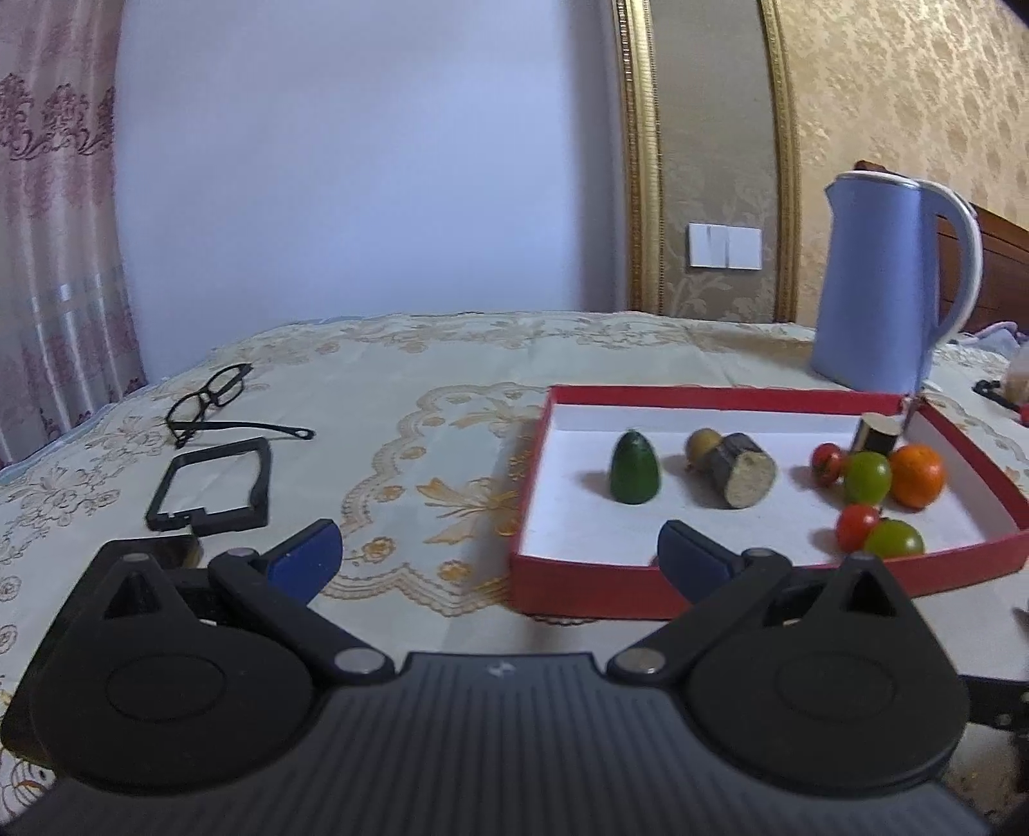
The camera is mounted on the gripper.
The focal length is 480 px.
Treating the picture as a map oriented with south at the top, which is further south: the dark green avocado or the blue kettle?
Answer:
the blue kettle
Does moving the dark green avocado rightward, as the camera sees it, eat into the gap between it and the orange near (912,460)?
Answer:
yes
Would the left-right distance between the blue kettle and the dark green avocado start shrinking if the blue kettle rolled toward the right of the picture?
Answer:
no
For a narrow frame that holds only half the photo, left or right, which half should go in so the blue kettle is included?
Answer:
right
